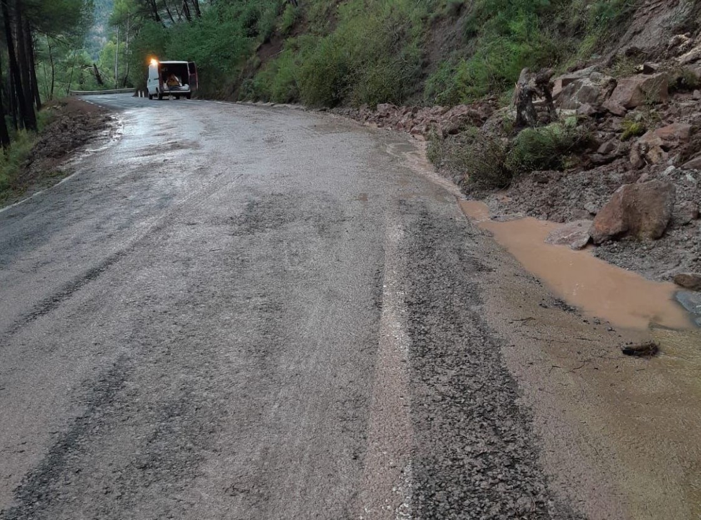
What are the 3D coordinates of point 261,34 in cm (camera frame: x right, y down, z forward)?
(-588, -1495, 4091)

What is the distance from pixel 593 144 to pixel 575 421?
19.2 feet

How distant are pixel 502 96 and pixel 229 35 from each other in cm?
3267

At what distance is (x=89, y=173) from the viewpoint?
11.2 meters

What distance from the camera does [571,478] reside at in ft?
9.12

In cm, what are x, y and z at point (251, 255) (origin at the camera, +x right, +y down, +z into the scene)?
(-95, -4, 590)

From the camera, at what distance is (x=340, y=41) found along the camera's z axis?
2555 cm

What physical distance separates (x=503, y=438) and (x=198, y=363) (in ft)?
6.38

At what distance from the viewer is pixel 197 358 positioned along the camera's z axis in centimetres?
398

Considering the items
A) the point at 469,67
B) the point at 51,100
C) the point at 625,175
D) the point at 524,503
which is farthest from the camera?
the point at 51,100

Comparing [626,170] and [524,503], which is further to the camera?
[626,170]

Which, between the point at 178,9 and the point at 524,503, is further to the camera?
the point at 178,9

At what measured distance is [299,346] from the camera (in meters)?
4.11

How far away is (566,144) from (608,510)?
655 cm

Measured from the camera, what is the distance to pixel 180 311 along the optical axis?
471cm

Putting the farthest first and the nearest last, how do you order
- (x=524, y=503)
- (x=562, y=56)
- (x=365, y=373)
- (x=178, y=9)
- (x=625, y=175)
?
(x=178, y=9)
(x=562, y=56)
(x=625, y=175)
(x=365, y=373)
(x=524, y=503)

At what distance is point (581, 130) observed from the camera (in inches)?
329

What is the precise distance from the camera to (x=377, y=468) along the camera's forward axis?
9.42 feet

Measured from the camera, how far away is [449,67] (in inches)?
715

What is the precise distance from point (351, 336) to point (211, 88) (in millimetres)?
41669

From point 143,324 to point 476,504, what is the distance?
9.27 feet

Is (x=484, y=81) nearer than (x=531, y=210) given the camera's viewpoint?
No

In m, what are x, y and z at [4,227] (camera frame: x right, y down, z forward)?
(-4.47, -0.42, 7.95)
